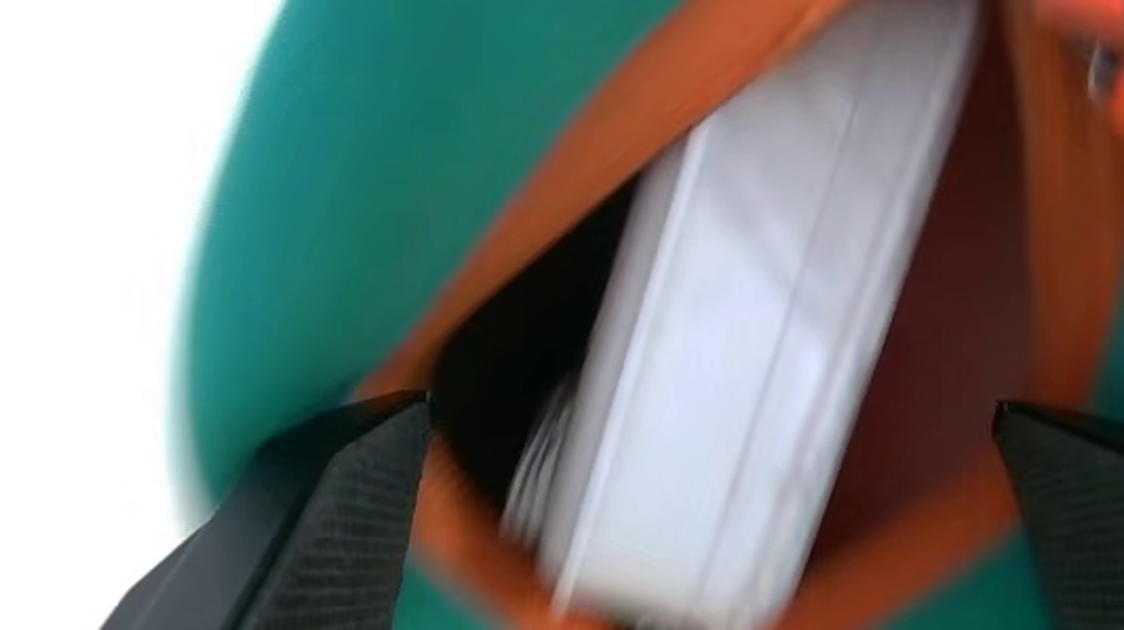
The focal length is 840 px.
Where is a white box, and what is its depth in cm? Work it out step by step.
Position in the image: (766, 308)
Opposite edges: (624, 620), (837, 19)
Span in pixels = √((837 - 624)² + (620 - 19)²) = 638 px
Physical span ≈ 6.9 cm
Distance = focal length × physical span / span in pixels = 840 × 6.9 / 638 = 9.1 cm
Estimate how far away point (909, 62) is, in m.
0.08
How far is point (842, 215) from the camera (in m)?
0.08
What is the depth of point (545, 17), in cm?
6.7
